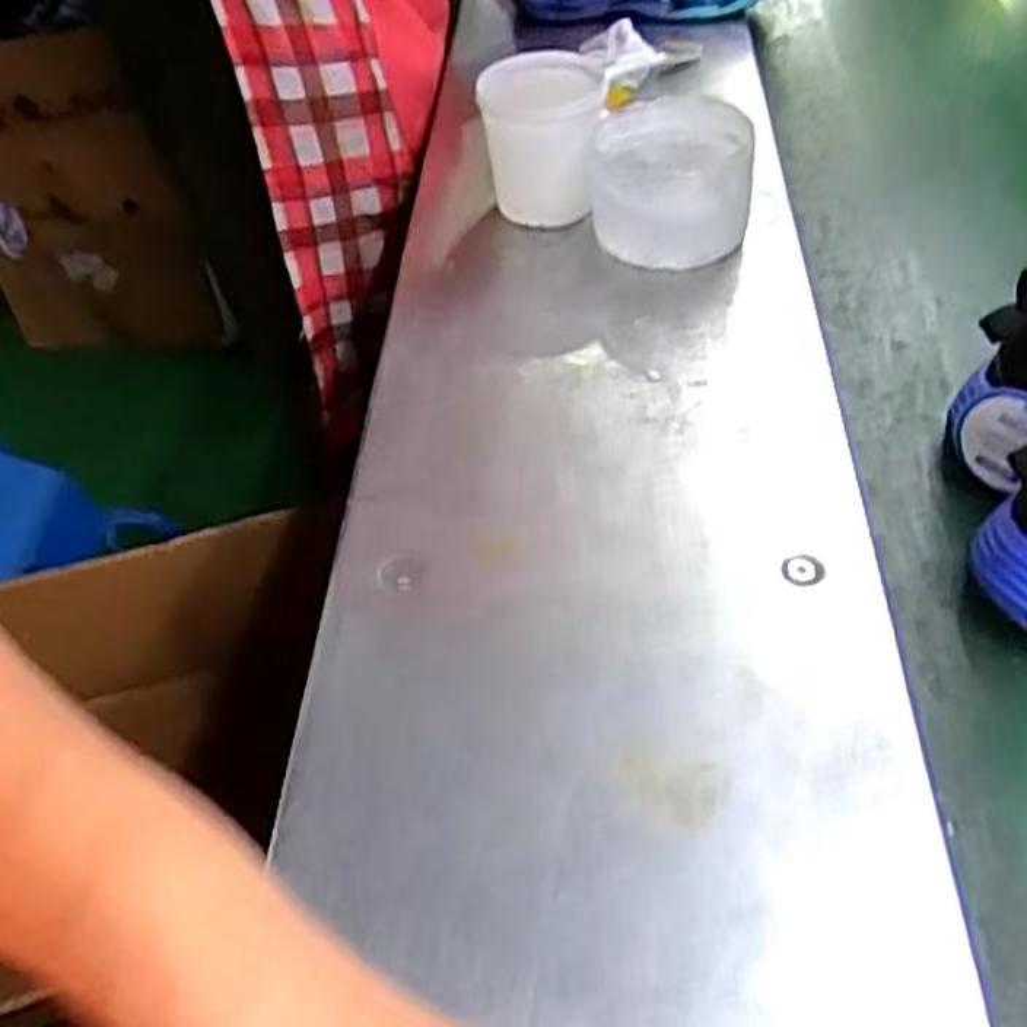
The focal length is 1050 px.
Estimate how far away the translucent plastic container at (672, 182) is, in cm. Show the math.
Edge pixels: (672, 95), (672, 270)
True span: about 10.4 cm
Apparent span = 270 - 95 = 175 px
Depth = focal length * true span / apparent span = 1050 * 10.4 / 175 = 62.4 cm
